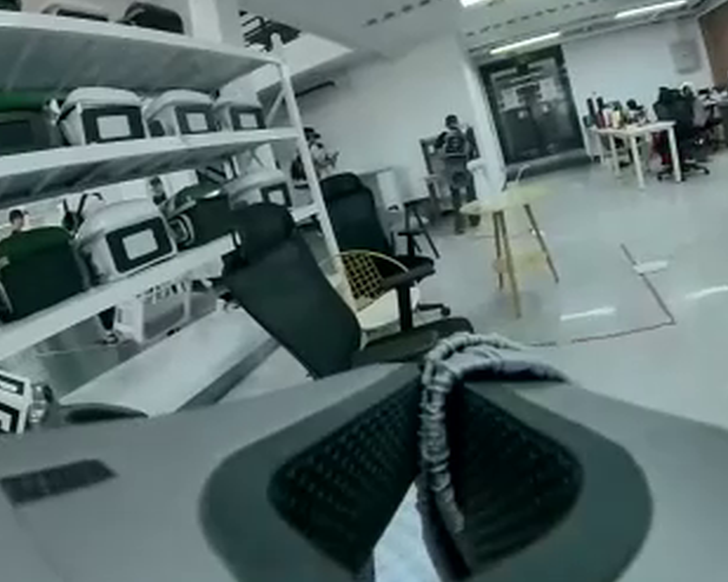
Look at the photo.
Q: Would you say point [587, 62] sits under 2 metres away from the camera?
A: no
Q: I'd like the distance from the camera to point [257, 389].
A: Its depth is about 2.00 metres.
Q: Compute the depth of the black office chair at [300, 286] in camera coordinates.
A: Close to 1.32 metres.
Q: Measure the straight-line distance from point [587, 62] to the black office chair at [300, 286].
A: About 5.19 metres.
